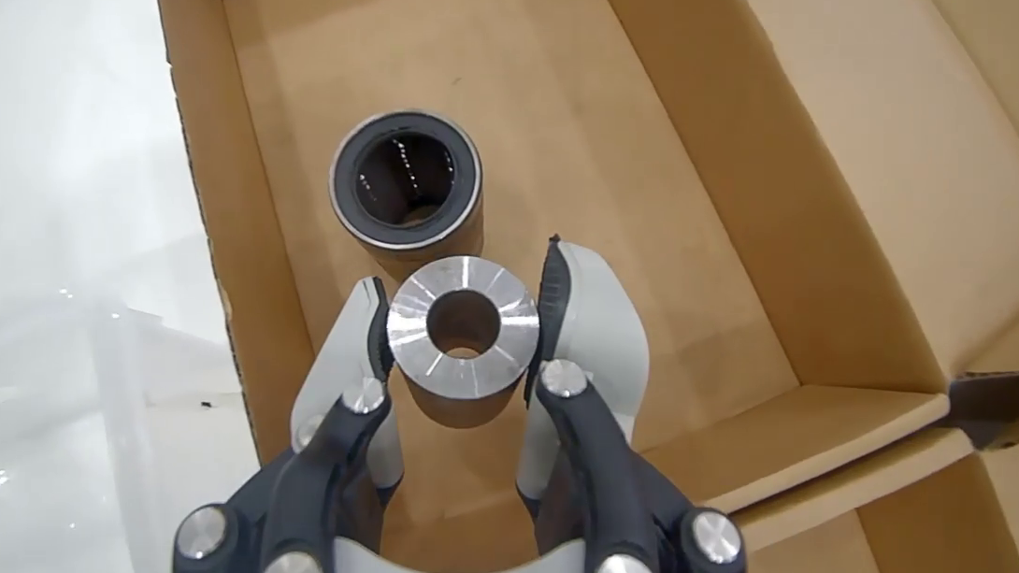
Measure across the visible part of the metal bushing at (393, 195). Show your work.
Actual span: about 4.9 cm
Opposite edges: (337, 215), (481, 166)
Span in pixels = sqrt((481 - 337)^2 + (215 - 166)^2) = 152 px
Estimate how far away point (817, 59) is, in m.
0.157
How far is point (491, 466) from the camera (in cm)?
18.8
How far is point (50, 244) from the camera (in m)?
0.225
